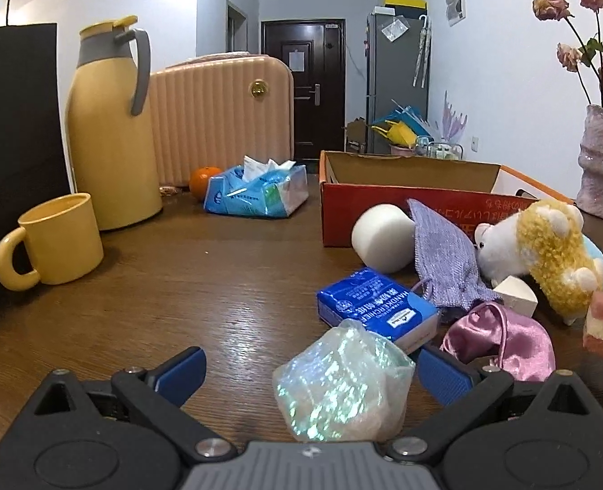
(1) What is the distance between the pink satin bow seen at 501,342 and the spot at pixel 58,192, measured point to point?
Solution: 51 cm
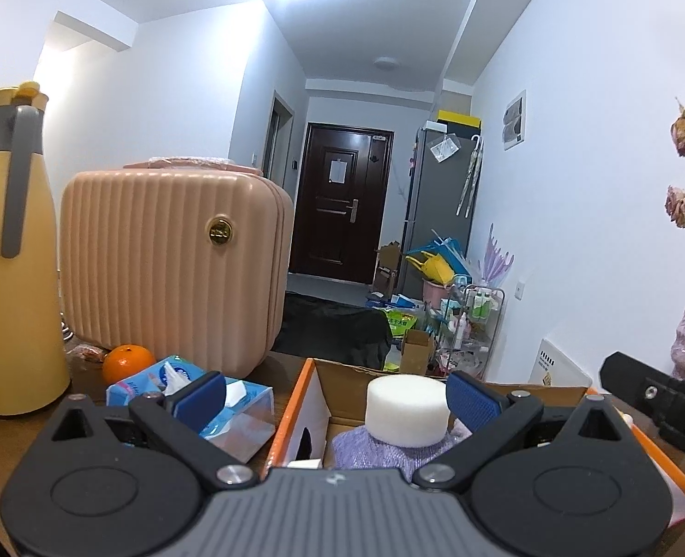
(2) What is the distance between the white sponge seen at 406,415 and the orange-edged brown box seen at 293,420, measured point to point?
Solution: 8 cm
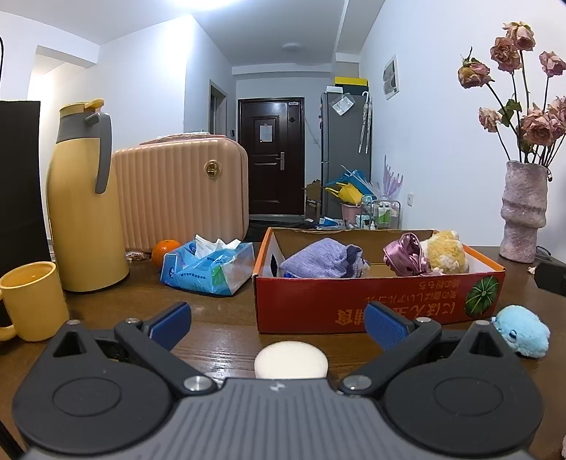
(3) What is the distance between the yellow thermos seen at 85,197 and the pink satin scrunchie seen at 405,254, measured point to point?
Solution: 45 cm
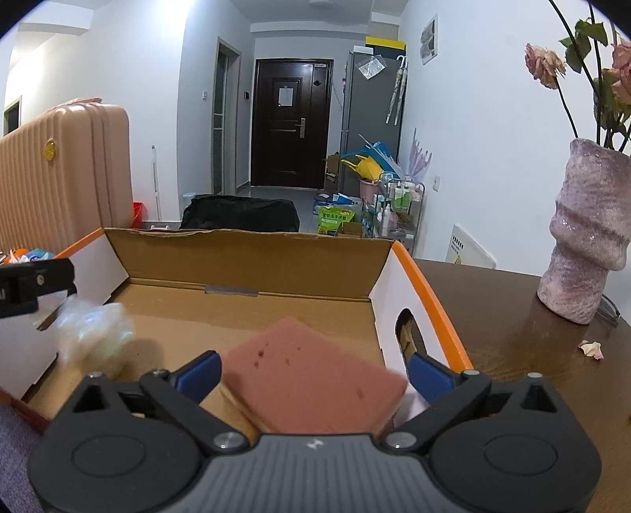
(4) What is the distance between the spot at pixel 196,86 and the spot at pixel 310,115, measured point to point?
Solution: 212 cm
